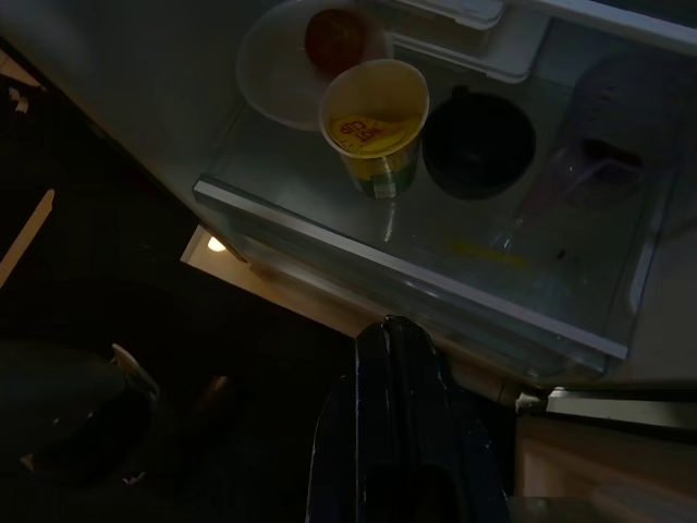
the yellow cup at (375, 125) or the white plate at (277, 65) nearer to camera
The yellow cup.
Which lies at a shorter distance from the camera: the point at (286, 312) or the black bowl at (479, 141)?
The black bowl at (479, 141).
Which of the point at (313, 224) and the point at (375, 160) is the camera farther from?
The point at (313, 224).
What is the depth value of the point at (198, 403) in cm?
79.4 cm.
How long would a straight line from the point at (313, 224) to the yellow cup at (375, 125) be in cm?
11.0 cm.
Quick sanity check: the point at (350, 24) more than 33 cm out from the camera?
Yes.
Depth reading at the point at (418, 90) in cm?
35.0 cm.
